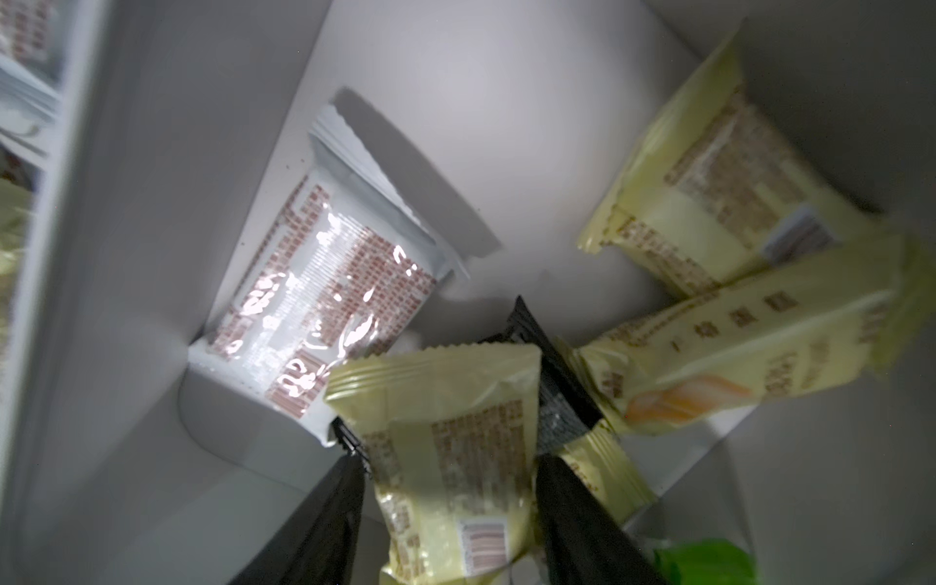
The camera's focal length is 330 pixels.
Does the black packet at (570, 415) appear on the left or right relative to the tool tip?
Right, that's it.
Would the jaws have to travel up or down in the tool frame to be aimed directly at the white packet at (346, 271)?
It's up in the gripper's frame.
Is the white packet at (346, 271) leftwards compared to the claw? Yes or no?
yes
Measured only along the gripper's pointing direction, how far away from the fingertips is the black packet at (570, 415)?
8 mm.
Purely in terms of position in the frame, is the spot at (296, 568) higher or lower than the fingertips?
The spot at (296, 568) is lower in the frame.
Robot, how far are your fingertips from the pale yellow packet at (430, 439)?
Looks like 25 mm.
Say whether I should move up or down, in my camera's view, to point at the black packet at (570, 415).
Up, in the image.
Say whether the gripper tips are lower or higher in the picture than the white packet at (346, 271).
The gripper tips are lower in the picture.
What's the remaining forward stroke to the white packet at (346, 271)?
Around 14 mm forward.
